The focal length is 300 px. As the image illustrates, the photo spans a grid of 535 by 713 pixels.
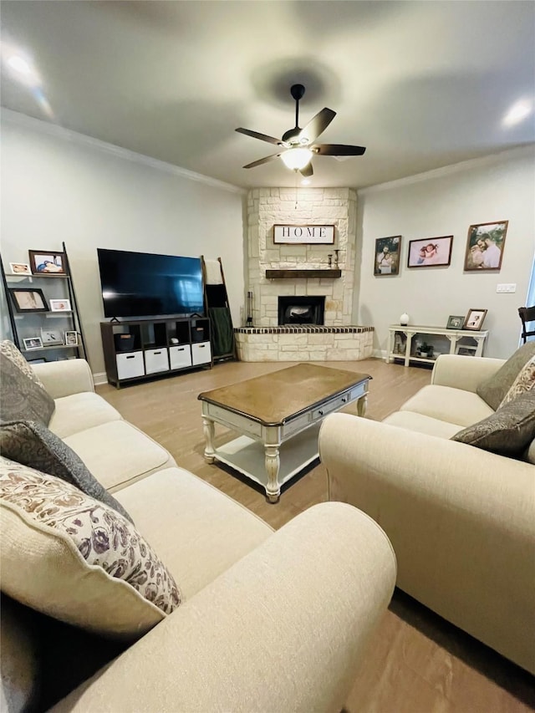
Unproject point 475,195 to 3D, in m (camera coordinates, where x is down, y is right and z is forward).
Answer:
(-2.16, 2.78, 4.01)

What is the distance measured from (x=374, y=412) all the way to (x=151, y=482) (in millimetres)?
2190

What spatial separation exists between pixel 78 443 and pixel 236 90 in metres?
2.94

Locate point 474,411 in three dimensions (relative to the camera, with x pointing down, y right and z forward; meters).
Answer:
(0.32, 1.19, 1.72)

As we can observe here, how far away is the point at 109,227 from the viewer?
12.0ft

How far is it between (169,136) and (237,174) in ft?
4.06

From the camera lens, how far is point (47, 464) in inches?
24.8

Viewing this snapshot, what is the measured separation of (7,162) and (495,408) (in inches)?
181

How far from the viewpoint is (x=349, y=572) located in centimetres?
56

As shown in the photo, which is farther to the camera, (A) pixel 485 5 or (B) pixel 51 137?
(B) pixel 51 137

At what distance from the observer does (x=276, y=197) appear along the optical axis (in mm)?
4867

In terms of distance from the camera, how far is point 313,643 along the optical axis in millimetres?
460

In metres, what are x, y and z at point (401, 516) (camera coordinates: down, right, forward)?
(0.52, 0.44, 0.98)

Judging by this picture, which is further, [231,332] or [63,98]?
[231,332]

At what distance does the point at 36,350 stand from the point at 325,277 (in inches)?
163

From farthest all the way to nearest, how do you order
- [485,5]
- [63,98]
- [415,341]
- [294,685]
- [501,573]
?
[415,341] → [63,98] → [485,5] → [501,573] → [294,685]

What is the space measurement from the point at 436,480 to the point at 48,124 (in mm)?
4467

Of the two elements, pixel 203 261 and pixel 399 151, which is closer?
pixel 399 151

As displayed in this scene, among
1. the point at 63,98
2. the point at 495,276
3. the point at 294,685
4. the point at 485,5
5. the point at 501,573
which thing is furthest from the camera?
the point at 495,276

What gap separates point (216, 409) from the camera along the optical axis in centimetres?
186

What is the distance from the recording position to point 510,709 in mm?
841

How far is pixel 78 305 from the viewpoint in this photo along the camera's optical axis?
354cm

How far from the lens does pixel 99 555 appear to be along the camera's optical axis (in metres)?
0.43
